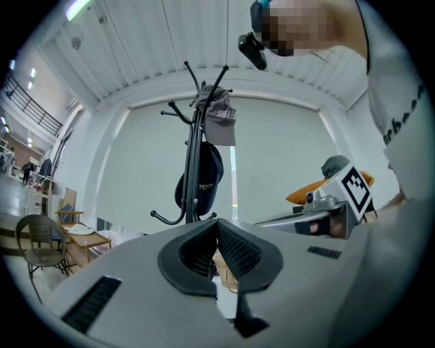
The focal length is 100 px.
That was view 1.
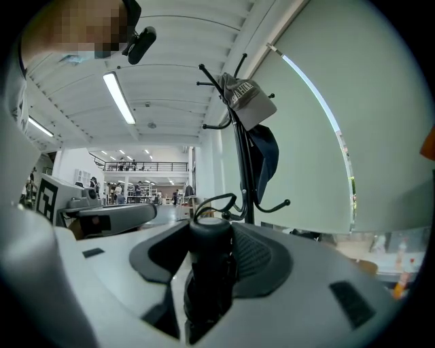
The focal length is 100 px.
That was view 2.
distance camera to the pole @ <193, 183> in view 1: 28.5 centimeters
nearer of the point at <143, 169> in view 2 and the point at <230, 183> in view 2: the point at <230, 183> in view 2
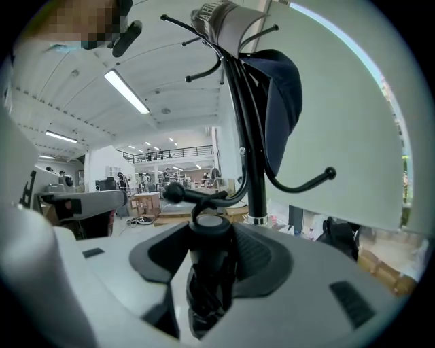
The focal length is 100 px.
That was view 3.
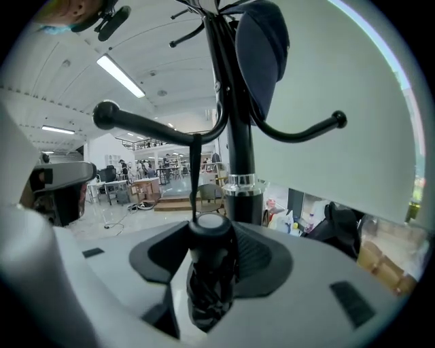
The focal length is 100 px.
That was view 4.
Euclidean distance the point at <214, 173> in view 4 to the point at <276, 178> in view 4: 234.4 centimeters
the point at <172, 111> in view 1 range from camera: 127.5 centimeters
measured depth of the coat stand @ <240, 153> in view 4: 11.5 centimeters
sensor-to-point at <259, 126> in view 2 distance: 31.7 centimeters
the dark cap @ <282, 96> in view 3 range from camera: 10.1 centimeters
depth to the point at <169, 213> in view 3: 271.7 centimeters
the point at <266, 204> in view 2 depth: 98.6 centimeters
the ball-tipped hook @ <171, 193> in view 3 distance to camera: 10.1 centimeters
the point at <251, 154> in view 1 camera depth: 102.9 centimeters
